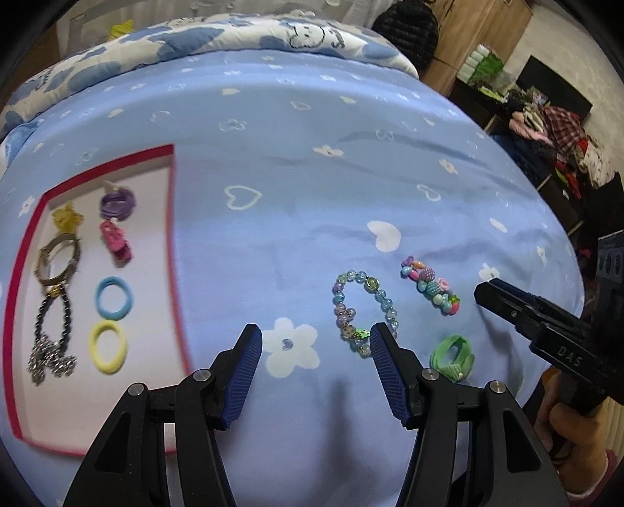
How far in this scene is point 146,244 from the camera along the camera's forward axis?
17.5cm

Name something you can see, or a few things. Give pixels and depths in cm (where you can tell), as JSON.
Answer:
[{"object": "green hair tie", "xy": [452, 357]}, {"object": "pale beaded bracelet", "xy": [362, 307]}, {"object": "red-rimmed tray", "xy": [171, 249], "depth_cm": 17.8}, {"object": "colourful beaded bracelet", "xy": [431, 284]}]

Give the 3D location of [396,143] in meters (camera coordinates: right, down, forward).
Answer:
(0.142, -0.214, 0.360)

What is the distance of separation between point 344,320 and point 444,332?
96 millimetres

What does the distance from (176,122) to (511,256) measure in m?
0.538

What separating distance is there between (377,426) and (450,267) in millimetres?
175

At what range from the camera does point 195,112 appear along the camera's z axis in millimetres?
297

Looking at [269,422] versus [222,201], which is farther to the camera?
[222,201]

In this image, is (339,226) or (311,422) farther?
(339,226)

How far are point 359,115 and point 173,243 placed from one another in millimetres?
396

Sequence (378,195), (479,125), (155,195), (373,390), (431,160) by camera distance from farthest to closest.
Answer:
(479,125), (431,160), (378,195), (155,195), (373,390)

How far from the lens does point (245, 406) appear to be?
0.134 m

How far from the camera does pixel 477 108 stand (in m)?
1.277

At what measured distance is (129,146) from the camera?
0.237 m

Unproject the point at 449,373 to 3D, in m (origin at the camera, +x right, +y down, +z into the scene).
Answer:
(0.105, 0.082, 0.154)

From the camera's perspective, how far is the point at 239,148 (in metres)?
0.266

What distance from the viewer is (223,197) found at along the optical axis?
221 mm

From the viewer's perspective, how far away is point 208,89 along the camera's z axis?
1.146 feet
